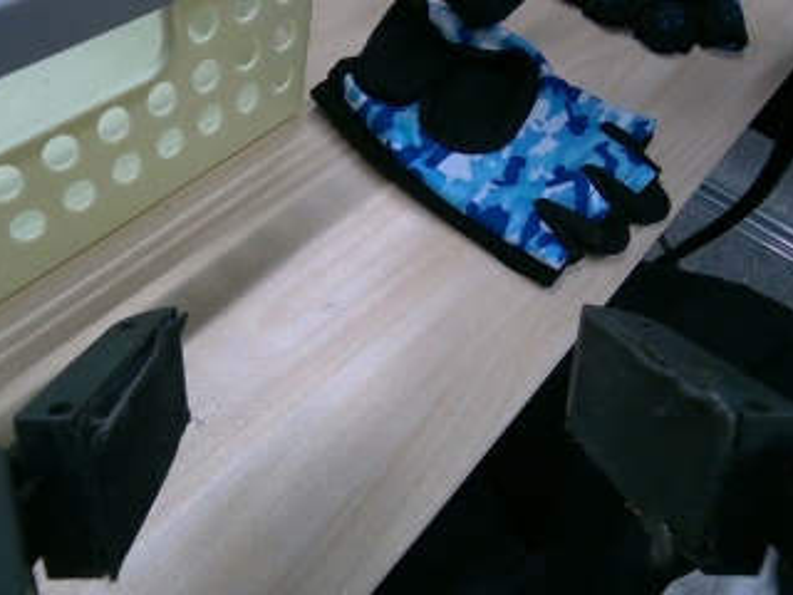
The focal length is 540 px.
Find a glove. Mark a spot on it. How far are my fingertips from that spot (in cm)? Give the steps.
Where the fingertips would meet: pixel (382, 333), depth ~ 11.4 cm
Glove: pixel (514, 154), depth ~ 18.2 cm
Ahead = object depth - fingertip depth = 18.2 - 11.4 = 6.8 cm
Right of the fingertips ~ 5.1 cm
Down from the fingertips ~ -5.6 cm
Straight-line distance = sqrt(ahead**2 + right**2 + down**2) = sqrt(6.8**2 + 5.1**2 + (-5.6)**2) = 10.2 cm
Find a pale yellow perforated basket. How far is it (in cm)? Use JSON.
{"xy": [21, 167], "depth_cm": 12.3}
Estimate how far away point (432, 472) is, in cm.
13.4
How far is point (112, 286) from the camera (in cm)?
15.3
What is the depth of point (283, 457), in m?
0.133
